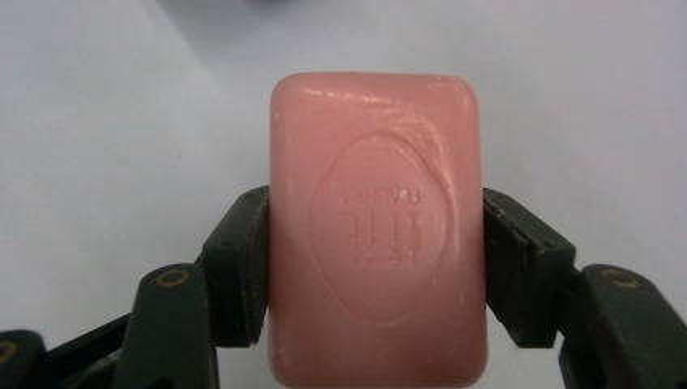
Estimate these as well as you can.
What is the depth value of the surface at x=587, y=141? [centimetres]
16.5 centimetres
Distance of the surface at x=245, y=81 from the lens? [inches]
6.3 inches
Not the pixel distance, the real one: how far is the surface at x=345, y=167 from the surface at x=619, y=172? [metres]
0.157 metres
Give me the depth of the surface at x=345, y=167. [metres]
0.073 metres
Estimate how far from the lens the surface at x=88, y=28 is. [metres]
0.161 metres
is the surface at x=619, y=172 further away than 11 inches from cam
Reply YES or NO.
NO
